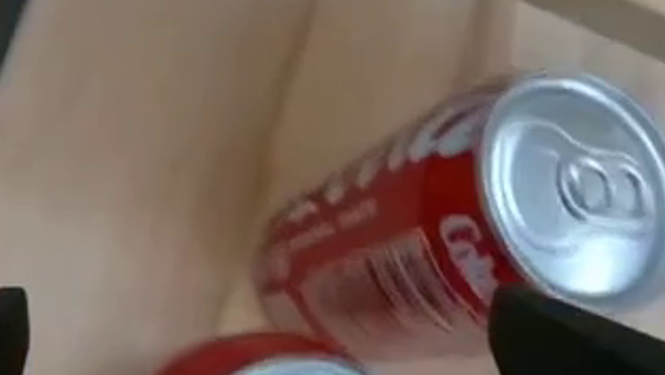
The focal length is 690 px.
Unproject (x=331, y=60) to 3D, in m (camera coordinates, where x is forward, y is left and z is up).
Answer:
(0.281, 0.002, 0.051)

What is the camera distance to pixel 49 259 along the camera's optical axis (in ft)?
0.688

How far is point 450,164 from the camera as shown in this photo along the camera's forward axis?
14.9 cm

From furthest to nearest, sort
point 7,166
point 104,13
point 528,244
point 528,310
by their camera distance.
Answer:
point 104,13 → point 7,166 → point 528,244 → point 528,310

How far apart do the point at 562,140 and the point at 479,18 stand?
18.2 cm

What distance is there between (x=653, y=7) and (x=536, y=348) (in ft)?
0.249

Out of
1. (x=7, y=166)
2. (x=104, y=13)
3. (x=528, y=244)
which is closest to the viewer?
(x=528, y=244)

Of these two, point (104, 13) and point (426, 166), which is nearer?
point (426, 166)

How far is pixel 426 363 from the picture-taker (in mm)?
265

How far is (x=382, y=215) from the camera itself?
168 mm

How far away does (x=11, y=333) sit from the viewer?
0.091m

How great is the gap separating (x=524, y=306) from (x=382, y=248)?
0.067 meters

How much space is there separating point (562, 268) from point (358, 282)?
0.053 metres

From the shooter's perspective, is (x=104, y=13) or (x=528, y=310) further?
(x=104, y=13)

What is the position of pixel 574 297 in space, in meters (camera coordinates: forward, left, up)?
(0.147, -0.047, -0.022)

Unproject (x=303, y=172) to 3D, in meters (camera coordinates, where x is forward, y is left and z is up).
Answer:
(0.261, 0.012, 0.006)

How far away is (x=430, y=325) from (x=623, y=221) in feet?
0.153

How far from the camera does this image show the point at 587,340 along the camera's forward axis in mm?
90

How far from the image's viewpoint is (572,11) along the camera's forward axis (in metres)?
0.142

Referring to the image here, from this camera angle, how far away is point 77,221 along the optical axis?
21.7 cm

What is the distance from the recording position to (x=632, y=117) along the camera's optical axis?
0.535 feet
